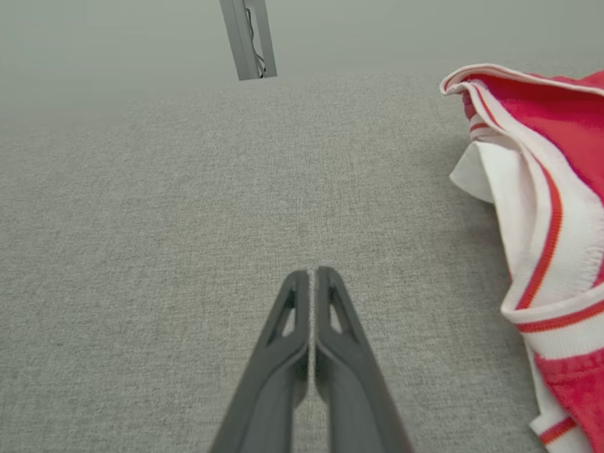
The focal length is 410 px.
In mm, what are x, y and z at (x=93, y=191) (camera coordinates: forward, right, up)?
(260, -131, 22)

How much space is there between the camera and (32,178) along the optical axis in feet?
0.939

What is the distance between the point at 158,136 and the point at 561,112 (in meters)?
0.258

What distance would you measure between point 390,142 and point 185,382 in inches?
7.41

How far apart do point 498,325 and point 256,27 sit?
633 mm

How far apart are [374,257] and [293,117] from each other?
0.528 feet

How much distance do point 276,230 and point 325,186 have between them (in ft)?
0.142

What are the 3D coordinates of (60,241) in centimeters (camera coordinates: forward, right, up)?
(22.4, -13.1, -0.8)

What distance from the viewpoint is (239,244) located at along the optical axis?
0.679 feet

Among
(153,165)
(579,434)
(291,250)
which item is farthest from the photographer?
(153,165)

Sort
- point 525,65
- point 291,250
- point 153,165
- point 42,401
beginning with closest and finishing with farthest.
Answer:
point 42,401 < point 291,250 < point 153,165 < point 525,65

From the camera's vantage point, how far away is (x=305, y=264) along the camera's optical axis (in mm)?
191

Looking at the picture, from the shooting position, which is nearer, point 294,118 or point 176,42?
point 294,118

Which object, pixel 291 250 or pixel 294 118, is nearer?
pixel 291 250

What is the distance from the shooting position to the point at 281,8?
640mm

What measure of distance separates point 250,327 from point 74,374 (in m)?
0.073

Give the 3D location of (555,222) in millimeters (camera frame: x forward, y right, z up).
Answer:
(132, 82, 1)

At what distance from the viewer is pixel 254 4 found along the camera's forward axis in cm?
63.9

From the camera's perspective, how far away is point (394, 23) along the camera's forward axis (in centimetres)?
64.4

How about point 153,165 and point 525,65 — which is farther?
point 525,65

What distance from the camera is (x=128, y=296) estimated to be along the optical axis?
0.190 metres

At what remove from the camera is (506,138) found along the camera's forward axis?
0.168 metres

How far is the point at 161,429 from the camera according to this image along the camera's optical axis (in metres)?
0.144
